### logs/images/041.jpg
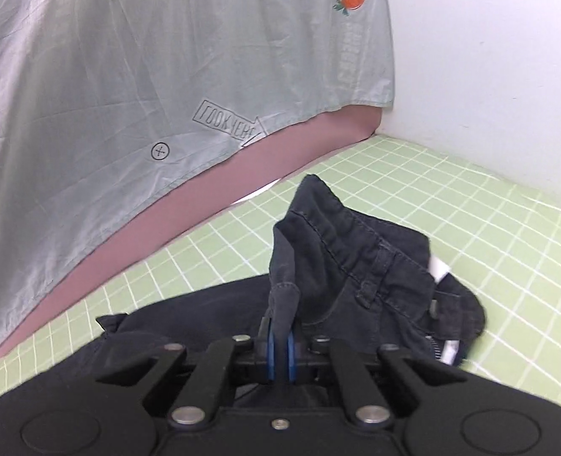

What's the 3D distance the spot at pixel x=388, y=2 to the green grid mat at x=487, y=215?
around 39.6 cm
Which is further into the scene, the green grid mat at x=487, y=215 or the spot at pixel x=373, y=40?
the spot at pixel x=373, y=40
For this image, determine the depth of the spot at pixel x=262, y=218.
around 46.1 cm
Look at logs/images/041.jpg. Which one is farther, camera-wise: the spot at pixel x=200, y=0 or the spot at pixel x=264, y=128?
the spot at pixel x=264, y=128
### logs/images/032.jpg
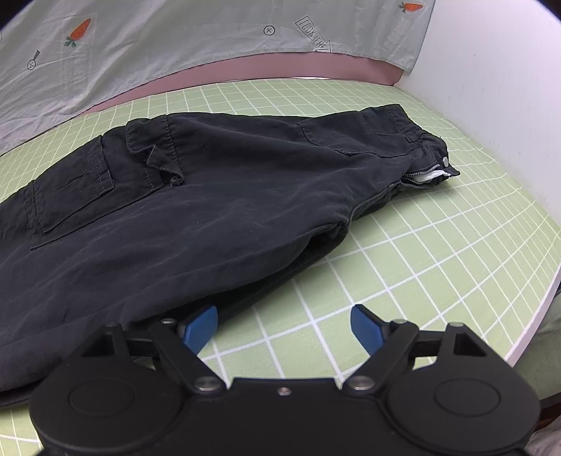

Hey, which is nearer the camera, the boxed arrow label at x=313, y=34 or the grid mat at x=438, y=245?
the grid mat
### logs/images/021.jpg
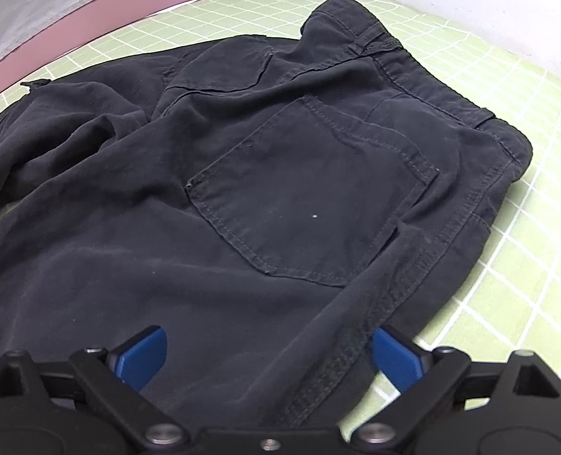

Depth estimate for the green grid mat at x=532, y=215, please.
around 24.3 cm
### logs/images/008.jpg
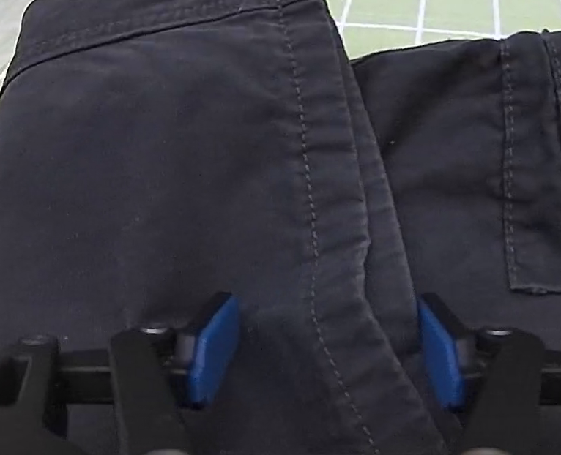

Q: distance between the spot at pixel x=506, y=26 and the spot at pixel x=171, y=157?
around 18.8 cm
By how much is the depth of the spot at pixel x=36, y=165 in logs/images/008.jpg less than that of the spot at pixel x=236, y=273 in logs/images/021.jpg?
2.6 cm
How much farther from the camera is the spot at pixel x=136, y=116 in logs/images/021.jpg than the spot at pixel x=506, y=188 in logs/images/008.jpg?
8.3 cm
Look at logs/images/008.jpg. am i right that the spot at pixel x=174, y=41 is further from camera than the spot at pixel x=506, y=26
no
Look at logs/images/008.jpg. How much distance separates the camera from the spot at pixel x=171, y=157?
around 16.6 cm
